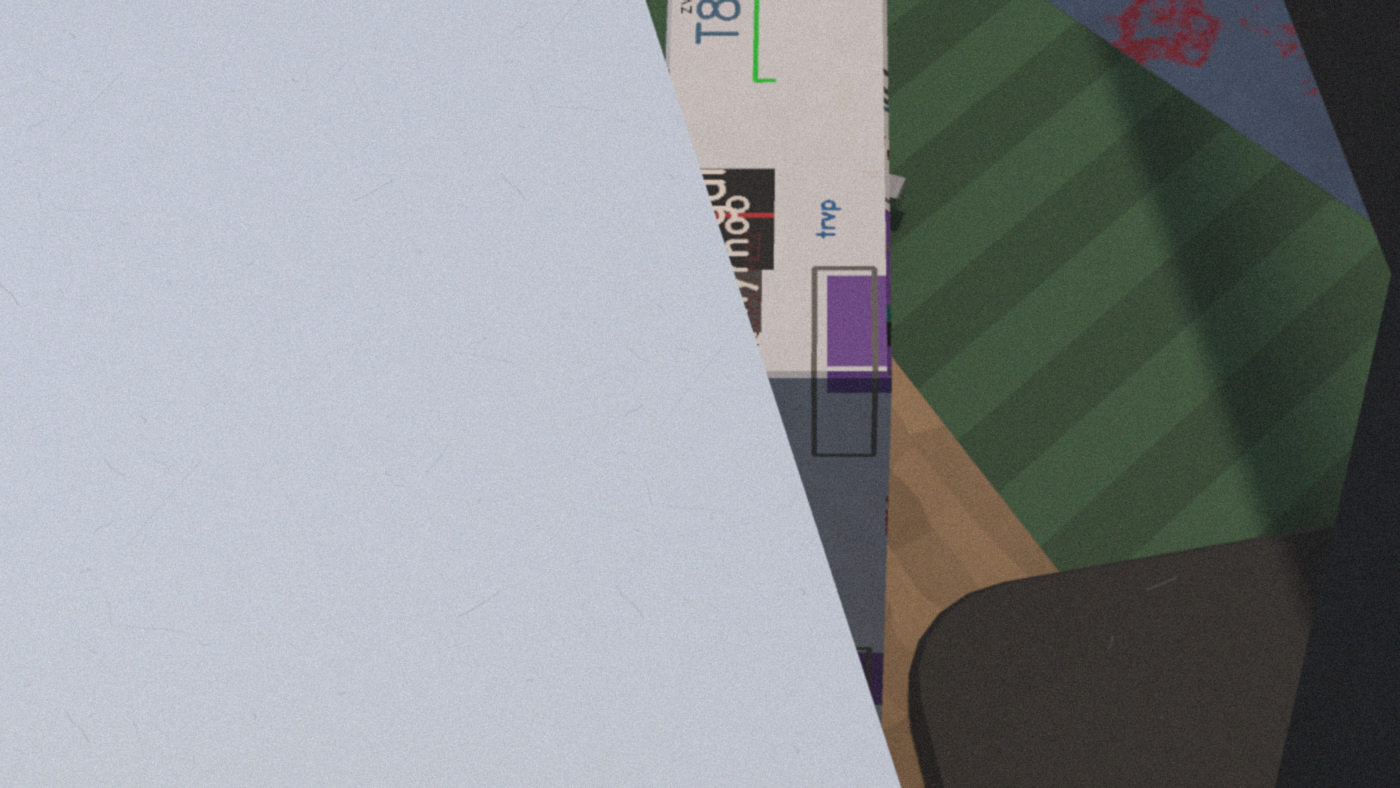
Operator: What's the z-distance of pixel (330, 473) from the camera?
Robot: 33.9 cm
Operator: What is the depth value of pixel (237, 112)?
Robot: 36.7 cm
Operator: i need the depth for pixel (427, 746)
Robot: 31.9 cm
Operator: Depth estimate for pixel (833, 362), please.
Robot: 53.8 cm
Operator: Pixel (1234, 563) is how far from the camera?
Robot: 69.4 cm
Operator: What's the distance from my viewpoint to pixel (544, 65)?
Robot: 37.0 cm
